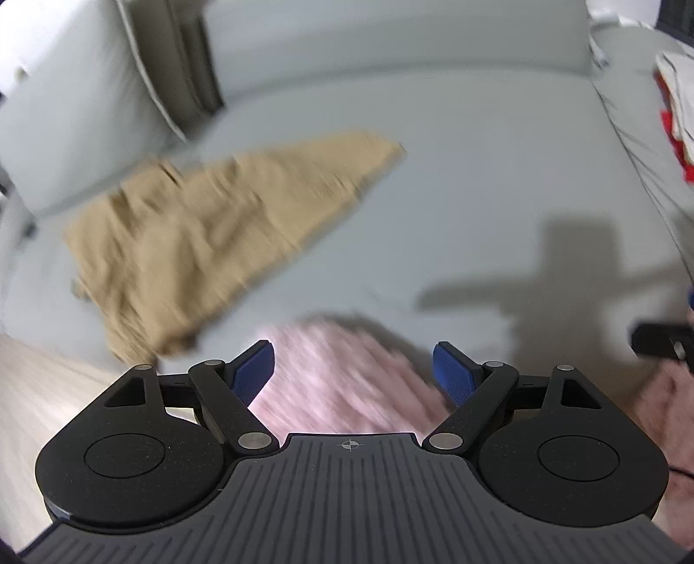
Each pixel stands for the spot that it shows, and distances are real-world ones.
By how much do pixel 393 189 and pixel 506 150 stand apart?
0.18m

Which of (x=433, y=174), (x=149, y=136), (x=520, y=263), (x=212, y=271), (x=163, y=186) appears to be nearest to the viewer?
(x=520, y=263)

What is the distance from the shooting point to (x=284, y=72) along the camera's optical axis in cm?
61.2

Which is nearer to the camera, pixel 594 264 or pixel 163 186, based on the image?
pixel 594 264

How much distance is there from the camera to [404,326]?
0.29m

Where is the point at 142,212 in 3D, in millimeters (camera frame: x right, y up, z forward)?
(-352, 101, 449)

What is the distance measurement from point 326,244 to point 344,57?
471 millimetres

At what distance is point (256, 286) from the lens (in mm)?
346

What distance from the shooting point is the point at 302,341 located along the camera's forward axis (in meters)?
0.24

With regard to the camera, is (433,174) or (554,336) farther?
(433,174)

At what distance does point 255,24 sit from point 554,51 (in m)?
0.65

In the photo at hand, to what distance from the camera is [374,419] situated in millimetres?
190

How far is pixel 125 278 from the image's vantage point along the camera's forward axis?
0.40 meters

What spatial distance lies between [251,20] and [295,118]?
12.04 inches

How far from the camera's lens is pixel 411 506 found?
44 mm

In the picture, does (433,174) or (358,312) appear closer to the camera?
(358,312)

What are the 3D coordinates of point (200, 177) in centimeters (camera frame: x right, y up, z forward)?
(-22.4, 14.1, 42.2)

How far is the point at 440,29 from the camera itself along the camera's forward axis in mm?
494

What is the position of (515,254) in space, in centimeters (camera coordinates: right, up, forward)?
(16.5, 1.9, 30.1)

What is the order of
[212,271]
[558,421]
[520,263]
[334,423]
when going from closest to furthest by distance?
[558,421] < [334,423] < [520,263] < [212,271]

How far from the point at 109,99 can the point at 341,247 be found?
599 millimetres

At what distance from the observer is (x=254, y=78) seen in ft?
2.06

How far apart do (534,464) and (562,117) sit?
556 mm
